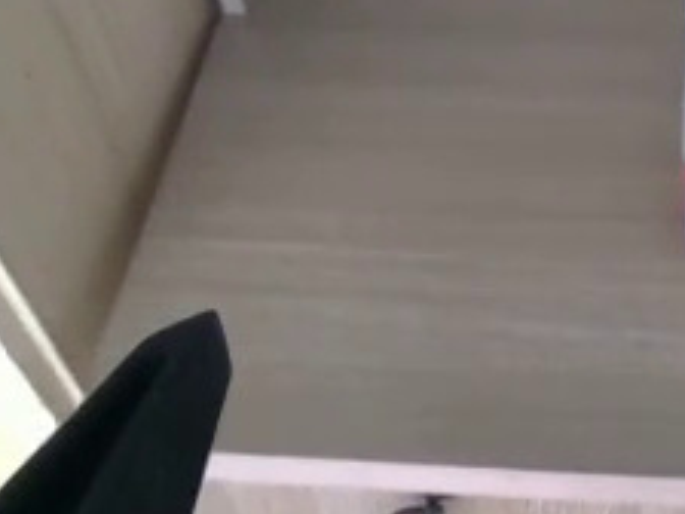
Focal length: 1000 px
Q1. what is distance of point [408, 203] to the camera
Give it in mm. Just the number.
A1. 563

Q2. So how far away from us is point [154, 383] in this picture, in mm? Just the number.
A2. 114

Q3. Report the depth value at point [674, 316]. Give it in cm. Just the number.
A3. 49

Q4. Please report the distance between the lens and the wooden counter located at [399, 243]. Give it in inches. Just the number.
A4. 21

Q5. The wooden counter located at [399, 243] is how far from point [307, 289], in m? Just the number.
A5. 0.05

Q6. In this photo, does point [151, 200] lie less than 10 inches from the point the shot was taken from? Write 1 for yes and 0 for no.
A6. 0

